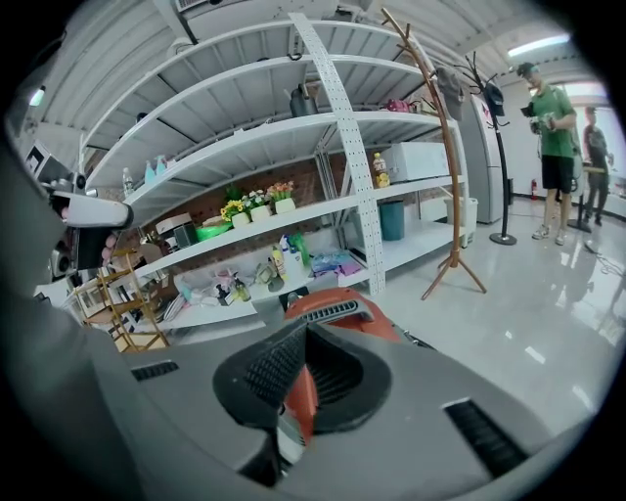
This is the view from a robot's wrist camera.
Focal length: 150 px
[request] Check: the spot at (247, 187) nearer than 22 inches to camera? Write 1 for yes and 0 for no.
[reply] 0
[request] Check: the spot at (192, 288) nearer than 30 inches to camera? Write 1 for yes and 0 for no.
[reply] 0
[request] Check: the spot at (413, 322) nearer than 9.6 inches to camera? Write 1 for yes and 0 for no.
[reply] 0
